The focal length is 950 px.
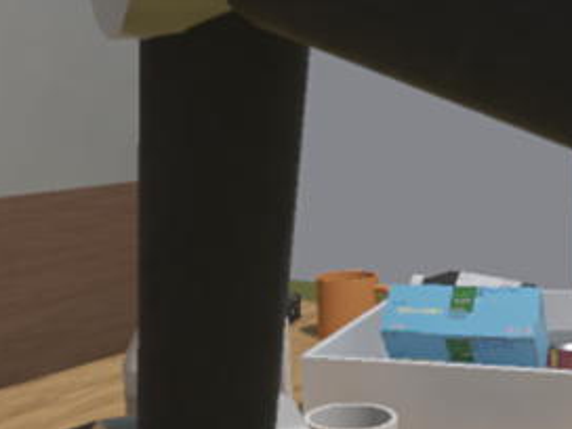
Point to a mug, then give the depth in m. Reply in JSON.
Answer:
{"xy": [345, 299], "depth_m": 1.335}

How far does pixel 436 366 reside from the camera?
0.921 meters

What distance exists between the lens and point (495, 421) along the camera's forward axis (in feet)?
2.969

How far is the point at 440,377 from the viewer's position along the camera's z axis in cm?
92.1

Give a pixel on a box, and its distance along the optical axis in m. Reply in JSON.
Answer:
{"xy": [465, 324], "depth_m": 1.037}

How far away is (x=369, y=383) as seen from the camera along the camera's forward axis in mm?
949

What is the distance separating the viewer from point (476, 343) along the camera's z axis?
103.4 centimetres

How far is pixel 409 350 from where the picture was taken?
3.529 feet
